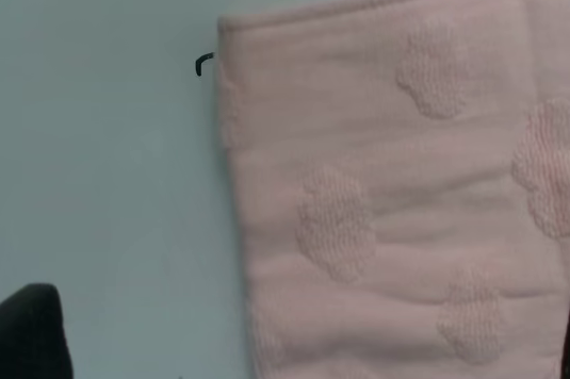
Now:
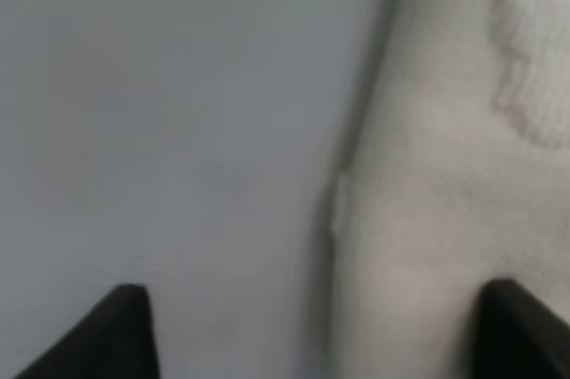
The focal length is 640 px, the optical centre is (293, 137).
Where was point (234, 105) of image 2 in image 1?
out of view
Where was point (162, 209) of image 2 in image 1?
out of view
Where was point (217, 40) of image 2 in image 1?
out of view
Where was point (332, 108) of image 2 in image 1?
out of view
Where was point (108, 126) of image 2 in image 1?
out of view
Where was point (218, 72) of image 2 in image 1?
out of view
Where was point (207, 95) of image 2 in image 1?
out of view
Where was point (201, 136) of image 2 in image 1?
out of view
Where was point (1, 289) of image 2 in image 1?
out of view
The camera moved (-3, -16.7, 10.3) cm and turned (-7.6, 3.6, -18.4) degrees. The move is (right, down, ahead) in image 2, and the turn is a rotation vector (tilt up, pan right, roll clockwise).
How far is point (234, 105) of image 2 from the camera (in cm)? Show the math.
Match in image 1: out of view, so can't triangulate
Depth ~ 10.7 cm
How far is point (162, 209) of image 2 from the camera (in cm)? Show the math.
Match in image 1: out of view, so can't triangulate
Depth ~ 11.1 cm
